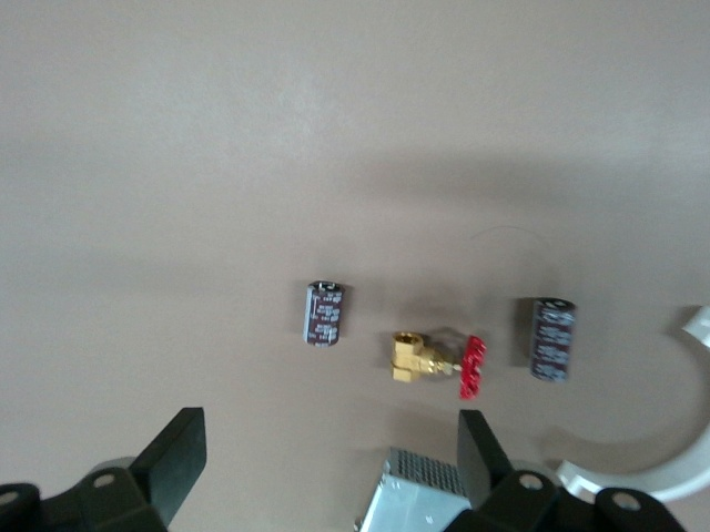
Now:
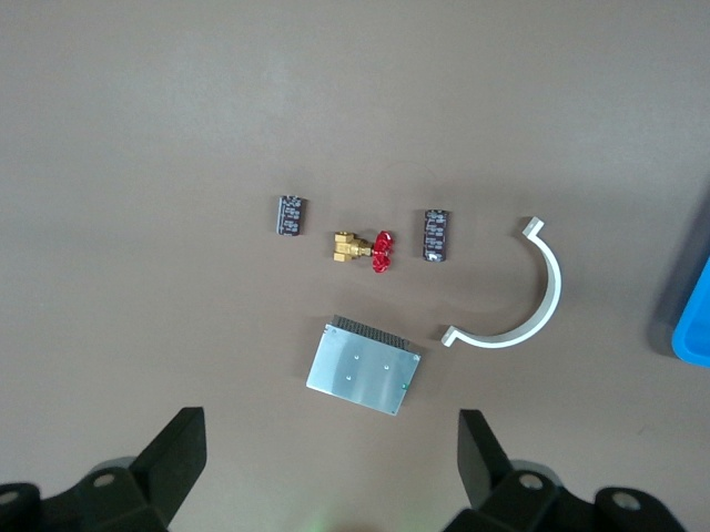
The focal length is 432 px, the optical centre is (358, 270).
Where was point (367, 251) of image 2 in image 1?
[447, 367]
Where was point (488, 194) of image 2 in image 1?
[635, 273]
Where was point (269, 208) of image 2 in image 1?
[290, 300]
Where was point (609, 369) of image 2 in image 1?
out of view
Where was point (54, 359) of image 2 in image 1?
out of view
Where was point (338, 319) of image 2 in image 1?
[398, 457]
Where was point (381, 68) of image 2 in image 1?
[468, 81]
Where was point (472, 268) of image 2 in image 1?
[602, 381]
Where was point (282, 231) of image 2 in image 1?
[313, 339]
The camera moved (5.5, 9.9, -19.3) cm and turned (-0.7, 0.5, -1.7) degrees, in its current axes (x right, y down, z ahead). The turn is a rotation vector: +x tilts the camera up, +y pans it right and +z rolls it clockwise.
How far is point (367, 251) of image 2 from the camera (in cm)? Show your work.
Match in image 1: (447, 367)
Lens distortion: small
Corrected for the turn = (447, 367) rotated by (0.7, -0.5, 1.7) degrees = (440, 364)
Parallax in y = 364 - 251 = 113 px
Pixels from centre = 364 - 270 = 94 px
Depth = (focal length * move down - pixels from centre * move ahead) / parallax = (432 * 9.9 - 94 * (-19.3)) / 113 = (4276.8 - (-1814.2)) / 113 = 6091 / 113 = 53.9 cm
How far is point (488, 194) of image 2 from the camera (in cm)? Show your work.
Match in image 1: (635, 273)
Lens distortion: small
Corrected for the turn = (635, 273) rotated by (0.7, -0.5, 1.7) degrees = (630, 276)
Parallax in x = 630 - 488 = 142 px
Pixels from centre = 630 - 358 = 272 px
Depth = (focal length * move right - pixels from centre * move ahead) / parallax = (432 * 5.5 - 272 * (-19.3)) / 142 = (2376 - (-5249.6)) / 142 = 7625.6 / 142 = 53.7 cm
